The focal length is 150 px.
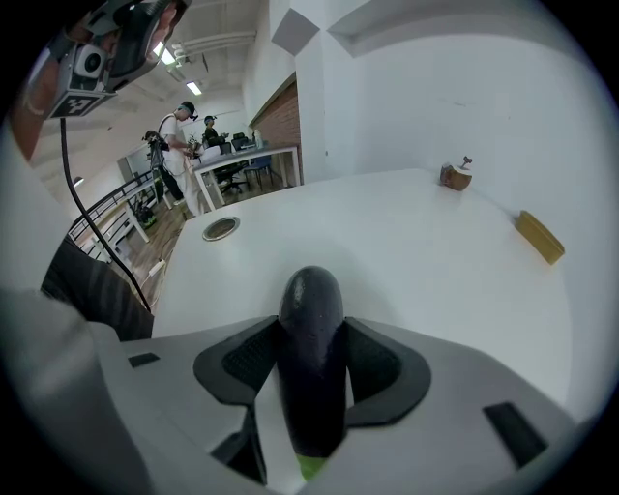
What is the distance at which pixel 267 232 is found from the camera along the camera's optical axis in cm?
20.9

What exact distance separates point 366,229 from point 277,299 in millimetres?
151

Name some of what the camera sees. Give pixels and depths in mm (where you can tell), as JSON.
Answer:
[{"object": "yellow block", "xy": [539, 237]}, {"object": "round cable port", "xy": [221, 227]}, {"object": "dark purple eggplant", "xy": [311, 359], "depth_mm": 80}]

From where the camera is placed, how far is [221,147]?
2387mm

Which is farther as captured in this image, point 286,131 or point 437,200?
point 286,131

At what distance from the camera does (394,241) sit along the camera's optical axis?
0.598 ft

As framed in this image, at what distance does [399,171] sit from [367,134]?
18.50 inches

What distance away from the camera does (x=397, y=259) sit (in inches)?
6.24

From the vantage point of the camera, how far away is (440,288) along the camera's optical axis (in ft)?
0.41

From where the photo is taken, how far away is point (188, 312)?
117 millimetres

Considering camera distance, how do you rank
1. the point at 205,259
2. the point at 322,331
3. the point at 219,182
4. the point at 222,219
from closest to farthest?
the point at 322,331 → the point at 205,259 → the point at 222,219 → the point at 219,182

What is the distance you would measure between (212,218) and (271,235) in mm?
155

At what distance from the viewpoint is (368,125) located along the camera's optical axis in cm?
66.9

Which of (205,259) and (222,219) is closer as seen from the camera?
(205,259)

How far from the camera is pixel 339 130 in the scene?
75.3 centimetres

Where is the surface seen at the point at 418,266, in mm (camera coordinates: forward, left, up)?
(149, -124, -24)

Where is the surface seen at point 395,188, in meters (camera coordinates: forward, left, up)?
(0.324, -0.207, 0.144)

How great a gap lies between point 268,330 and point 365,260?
0.399 feet
